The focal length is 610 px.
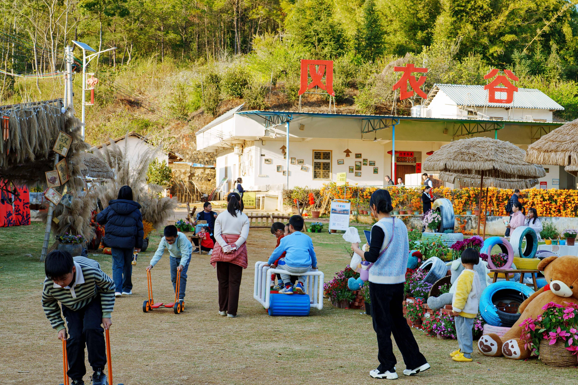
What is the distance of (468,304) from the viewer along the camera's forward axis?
5.50 metres

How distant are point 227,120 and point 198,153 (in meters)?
9.21

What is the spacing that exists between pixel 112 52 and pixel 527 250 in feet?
186

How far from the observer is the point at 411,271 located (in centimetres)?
771

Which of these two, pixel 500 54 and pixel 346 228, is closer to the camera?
pixel 346 228

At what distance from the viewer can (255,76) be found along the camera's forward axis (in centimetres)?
4412

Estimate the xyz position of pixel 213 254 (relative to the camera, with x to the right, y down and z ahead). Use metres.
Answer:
(-0.92, 0.76, 7.57)

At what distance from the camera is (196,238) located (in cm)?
1539

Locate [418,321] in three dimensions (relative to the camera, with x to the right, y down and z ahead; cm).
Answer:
(151, 151, 710)

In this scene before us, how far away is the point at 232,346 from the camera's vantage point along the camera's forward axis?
6.07m

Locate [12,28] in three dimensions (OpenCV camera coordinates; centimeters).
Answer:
(-2331, -1388, 5310)

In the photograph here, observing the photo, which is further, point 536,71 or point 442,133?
point 536,71

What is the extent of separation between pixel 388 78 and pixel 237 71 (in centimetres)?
1036

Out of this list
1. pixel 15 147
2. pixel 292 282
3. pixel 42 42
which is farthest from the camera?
pixel 42 42

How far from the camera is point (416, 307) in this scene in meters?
7.10

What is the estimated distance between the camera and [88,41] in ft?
188

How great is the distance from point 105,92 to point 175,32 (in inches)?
451

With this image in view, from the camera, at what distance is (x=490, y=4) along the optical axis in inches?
1857

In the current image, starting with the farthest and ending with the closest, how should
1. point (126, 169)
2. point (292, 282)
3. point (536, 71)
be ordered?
1. point (536, 71)
2. point (126, 169)
3. point (292, 282)

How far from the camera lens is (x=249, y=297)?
374 inches

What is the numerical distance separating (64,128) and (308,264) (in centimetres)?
734

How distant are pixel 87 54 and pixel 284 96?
29.5 metres
